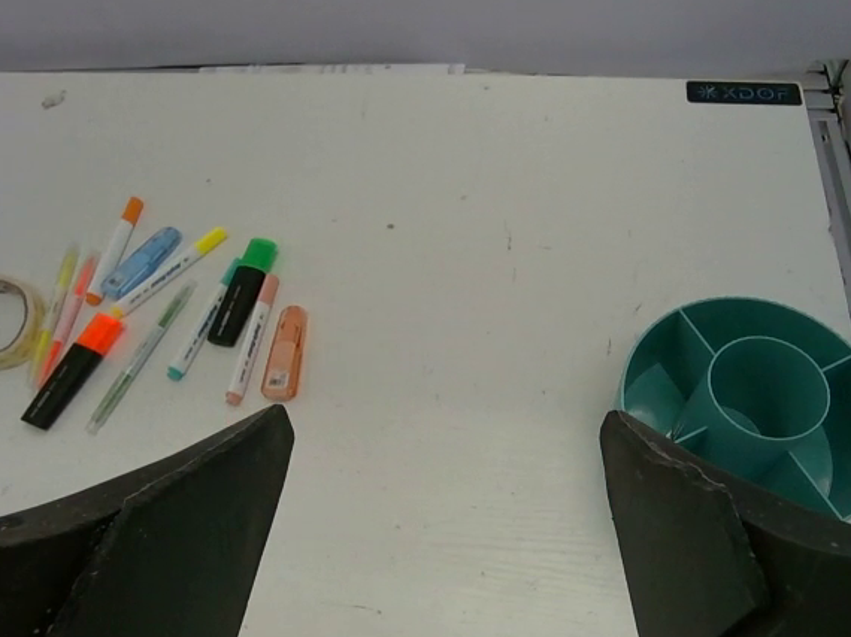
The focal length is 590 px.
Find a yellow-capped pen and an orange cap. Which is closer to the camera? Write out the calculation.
Yellow-capped pen: at (69, 263), depth ≈ 55.4 cm
Orange cap: at (102, 333), depth ≈ 49.6 cm
Comparison: 49.6 < 55.4
Closer to the camera: orange cap
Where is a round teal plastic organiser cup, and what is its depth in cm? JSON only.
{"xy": [739, 378], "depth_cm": 36.3}
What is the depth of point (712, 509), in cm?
8.6
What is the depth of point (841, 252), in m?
0.504
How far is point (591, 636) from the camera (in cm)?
36.8
